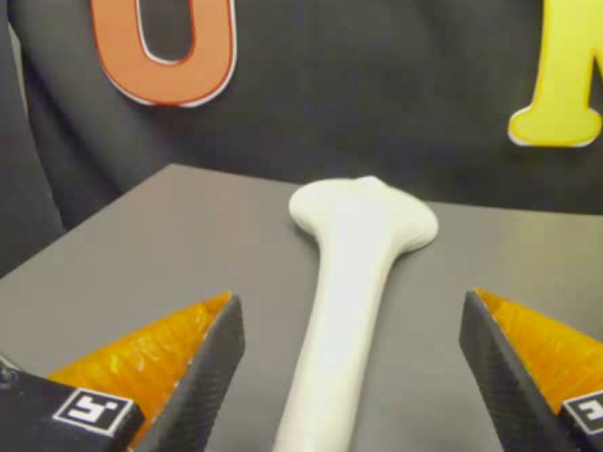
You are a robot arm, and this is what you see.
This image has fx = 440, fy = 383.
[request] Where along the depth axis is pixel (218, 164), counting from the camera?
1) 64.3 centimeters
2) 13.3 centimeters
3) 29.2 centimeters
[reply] 1) 64.3 centimeters
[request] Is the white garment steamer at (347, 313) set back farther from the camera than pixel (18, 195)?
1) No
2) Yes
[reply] 1) No
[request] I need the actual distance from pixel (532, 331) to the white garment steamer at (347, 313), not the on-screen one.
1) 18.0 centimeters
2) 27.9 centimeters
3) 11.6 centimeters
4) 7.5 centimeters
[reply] 3) 11.6 centimeters
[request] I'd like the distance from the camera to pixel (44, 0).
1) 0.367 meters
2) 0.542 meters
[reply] 2) 0.542 meters
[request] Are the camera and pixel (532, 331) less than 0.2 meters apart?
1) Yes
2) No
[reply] 1) Yes
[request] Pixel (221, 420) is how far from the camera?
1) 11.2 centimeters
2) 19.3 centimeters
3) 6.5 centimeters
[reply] 2) 19.3 centimeters
